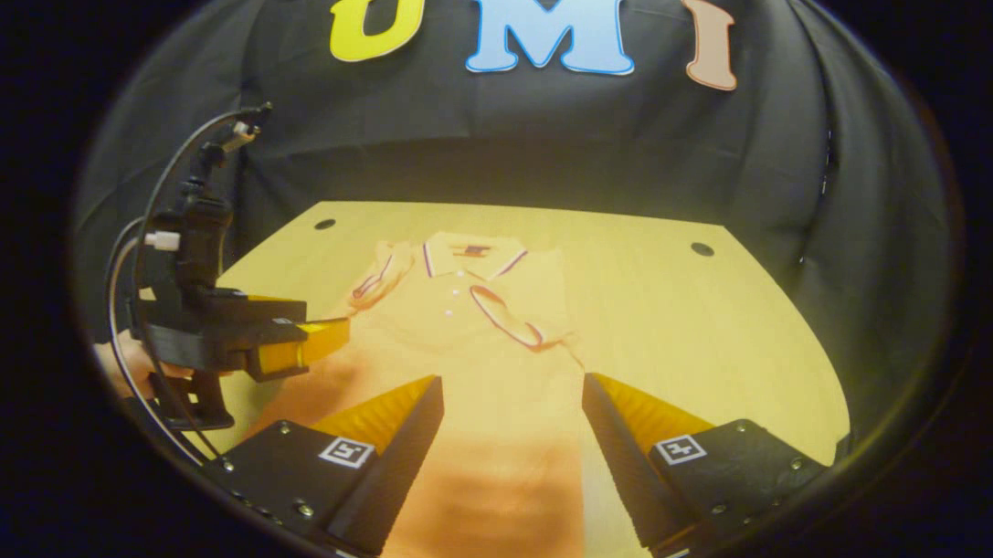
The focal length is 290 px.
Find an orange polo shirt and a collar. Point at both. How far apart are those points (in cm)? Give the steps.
Orange polo shirt: pixel (457, 310), depth ≈ 36.2 cm
Collar: pixel (485, 256), depth ≈ 46.7 cm
Offset in the image plane ≈ 8.4 cm
Depth offset = 46.7 − 36.2 = 10.5 cm
Total distance = √(offset in the image plane² + depth offset²) = √(8.4² + 10.5²) = 13.4 cm
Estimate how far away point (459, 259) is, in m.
0.459
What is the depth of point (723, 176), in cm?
55.5
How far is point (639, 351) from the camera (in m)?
0.309
